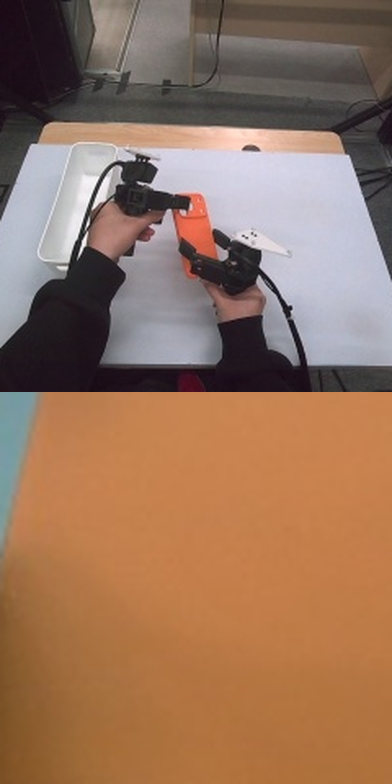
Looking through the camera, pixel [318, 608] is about 0.09 m away.
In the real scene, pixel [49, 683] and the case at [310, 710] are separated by 0.03 m, point to point.
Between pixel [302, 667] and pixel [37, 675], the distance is 0.03 m.
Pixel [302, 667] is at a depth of 0.09 m.
